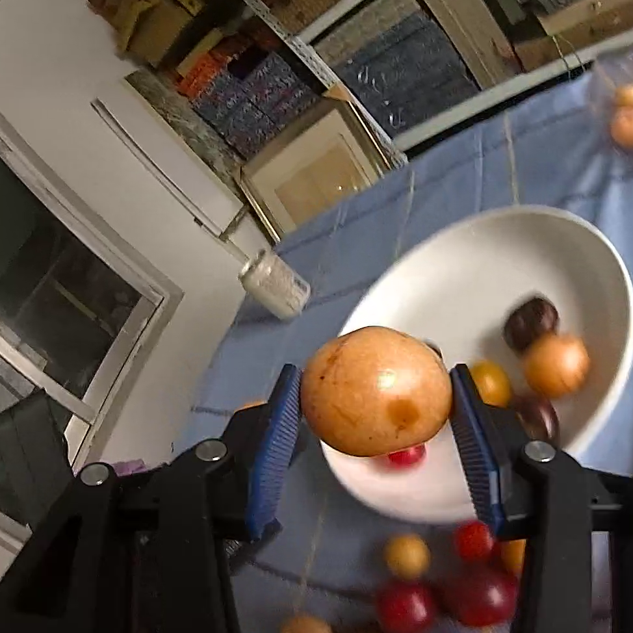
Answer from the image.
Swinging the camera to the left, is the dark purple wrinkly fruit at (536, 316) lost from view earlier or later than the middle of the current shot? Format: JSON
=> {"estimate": "earlier"}
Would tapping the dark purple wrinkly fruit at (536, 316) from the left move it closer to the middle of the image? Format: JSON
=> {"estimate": "no"}
